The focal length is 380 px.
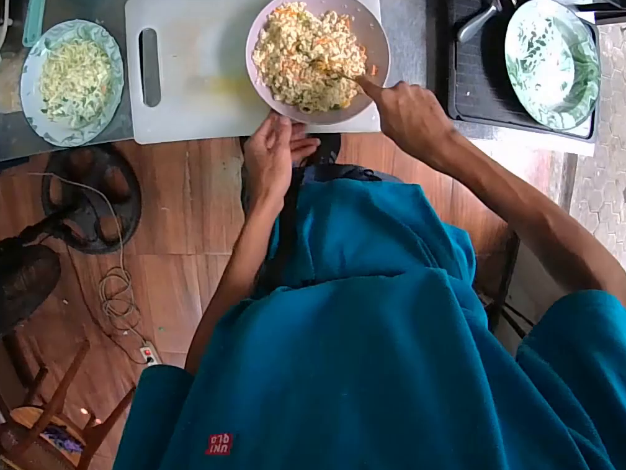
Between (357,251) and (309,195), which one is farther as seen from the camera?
(309,195)

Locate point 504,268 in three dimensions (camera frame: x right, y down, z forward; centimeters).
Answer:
(82.3, 13.9, 147.7)

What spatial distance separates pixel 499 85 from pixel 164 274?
1.381m

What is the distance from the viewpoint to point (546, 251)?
33.5cm

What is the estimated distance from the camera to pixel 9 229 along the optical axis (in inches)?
51.40

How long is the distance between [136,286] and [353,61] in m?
1.372

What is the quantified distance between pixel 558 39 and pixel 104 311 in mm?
1863

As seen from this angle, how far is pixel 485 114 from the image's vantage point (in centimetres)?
54.1

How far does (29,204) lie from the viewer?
1.305 metres

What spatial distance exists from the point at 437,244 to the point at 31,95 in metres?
0.687

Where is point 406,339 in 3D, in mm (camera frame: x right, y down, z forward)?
(73, 79, 277)

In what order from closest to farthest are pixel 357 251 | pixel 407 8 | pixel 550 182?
1. pixel 357 251
2. pixel 407 8
3. pixel 550 182

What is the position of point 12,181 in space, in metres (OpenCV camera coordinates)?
(-1.304, -0.242, 1.269)

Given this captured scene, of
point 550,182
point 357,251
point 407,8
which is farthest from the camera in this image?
point 550,182

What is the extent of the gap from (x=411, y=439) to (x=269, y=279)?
0.953 feet

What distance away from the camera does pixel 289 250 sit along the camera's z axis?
477mm

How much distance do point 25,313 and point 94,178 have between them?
0.668 meters

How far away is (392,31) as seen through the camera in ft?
1.714

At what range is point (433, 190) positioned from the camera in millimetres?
1389

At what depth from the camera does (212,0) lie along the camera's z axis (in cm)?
50.1

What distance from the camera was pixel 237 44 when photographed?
1.755ft

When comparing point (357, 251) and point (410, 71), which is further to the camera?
point (410, 71)

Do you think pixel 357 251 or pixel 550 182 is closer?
pixel 357 251
